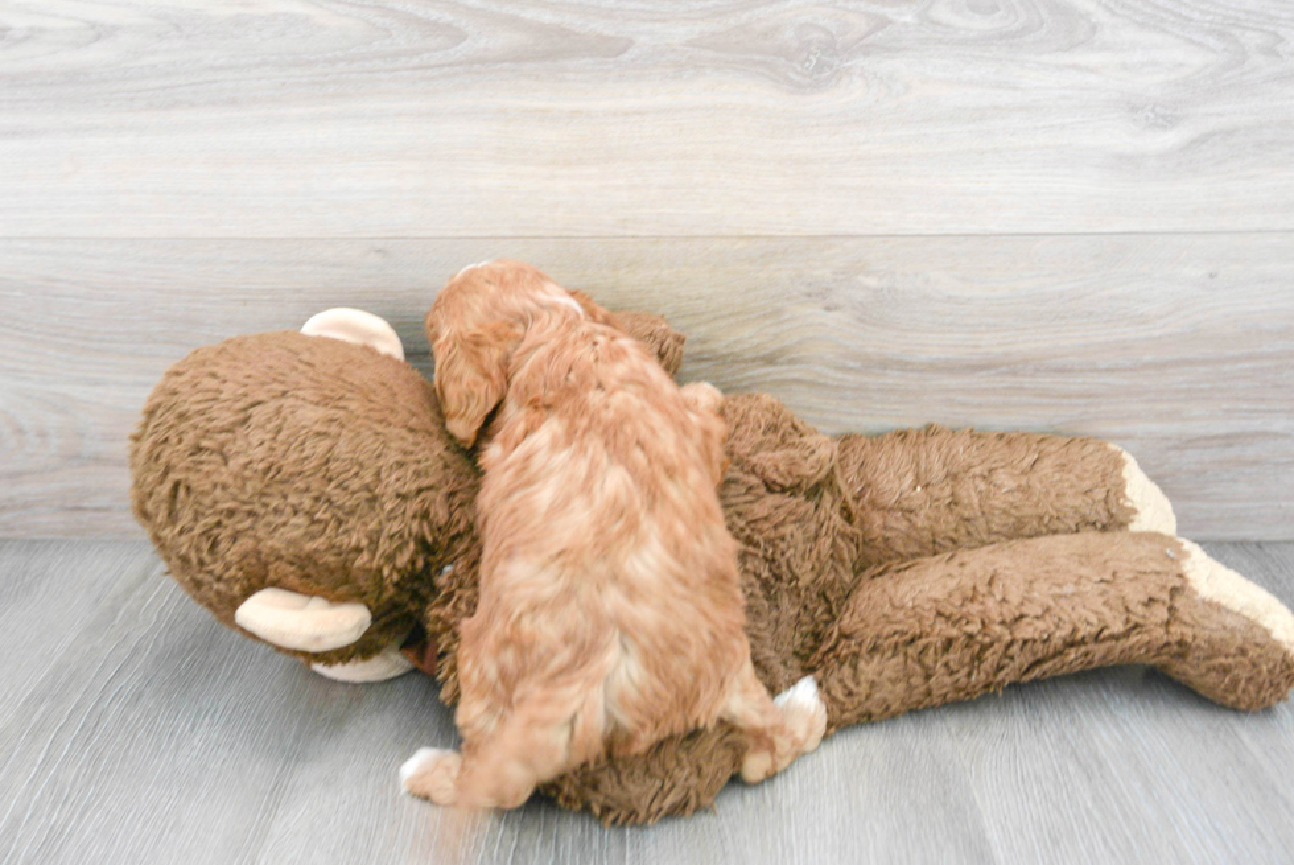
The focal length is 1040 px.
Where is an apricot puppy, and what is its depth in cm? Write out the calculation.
Position in the image: (590, 551)
Opposite edges: (527, 266), (630, 749)
Apparent size = sqrt((630 - 527)^2 + (749 - 266)^2) = 494 px
Physical size ≈ 27.0 cm
Depth = focal length * physical size / apparent size = 1040 * 27.0 / 494 = 56.8 cm
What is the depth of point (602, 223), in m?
0.698
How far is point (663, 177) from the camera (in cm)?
68.5
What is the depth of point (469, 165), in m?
0.684
